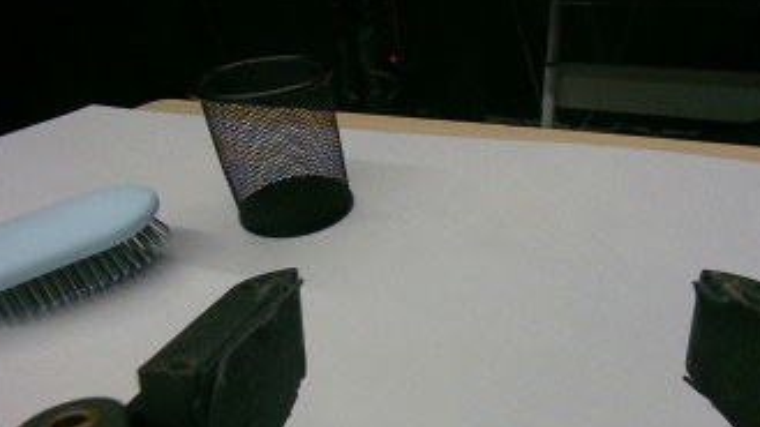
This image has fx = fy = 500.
**If I want to set a napkin beside the cup seen at (264,95) on the side away from the brush handle seen at (56,236), which side of the cup seen at (264,95) is that in the image, right or left?**
right

**If a robot used the cup seen at (264,95)'s position as its estimate of where the brush handle seen at (56,236) is, which way would that estimate be off in the image, right or left?**
right

